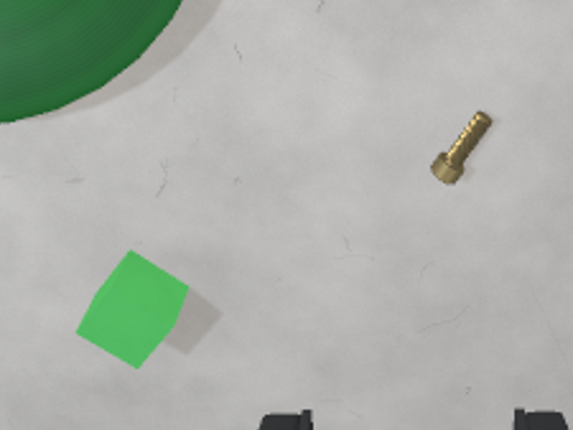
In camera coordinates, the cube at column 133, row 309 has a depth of 43.5 cm.
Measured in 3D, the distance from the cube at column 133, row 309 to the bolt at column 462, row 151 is 15.2 cm.
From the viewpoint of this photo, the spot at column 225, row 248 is 45.0 cm away.
